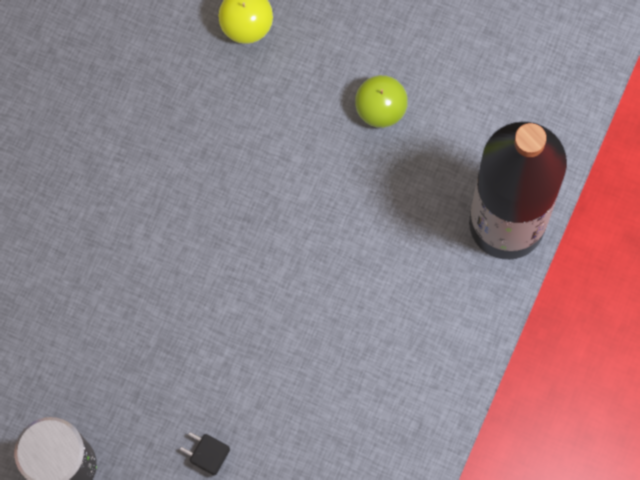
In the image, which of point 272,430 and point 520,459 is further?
point 520,459

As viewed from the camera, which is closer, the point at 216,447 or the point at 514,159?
the point at 514,159

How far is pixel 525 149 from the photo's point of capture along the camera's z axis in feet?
6.08

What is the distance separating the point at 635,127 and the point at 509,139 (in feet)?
3.50

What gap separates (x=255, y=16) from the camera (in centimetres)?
217.2

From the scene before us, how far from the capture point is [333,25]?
222.6 cm

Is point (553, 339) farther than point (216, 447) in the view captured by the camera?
Yes

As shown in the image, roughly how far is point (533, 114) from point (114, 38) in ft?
1.65

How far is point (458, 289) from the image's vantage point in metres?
2.14

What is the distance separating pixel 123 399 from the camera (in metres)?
2.11

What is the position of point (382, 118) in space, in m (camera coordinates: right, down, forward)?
(0.072, -0.139, 2.149)

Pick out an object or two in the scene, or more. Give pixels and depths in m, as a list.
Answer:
- charger [208,453]: 2.080 m
- can [54,452]: 1.988 m

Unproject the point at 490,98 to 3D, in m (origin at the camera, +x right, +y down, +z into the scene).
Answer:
(0.200, -0.166, 2.198)

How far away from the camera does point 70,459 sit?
1.99m

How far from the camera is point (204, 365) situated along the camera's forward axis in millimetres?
2121

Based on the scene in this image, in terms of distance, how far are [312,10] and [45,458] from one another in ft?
2.06

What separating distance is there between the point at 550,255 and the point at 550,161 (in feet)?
0.89

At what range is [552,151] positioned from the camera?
1.90 meters
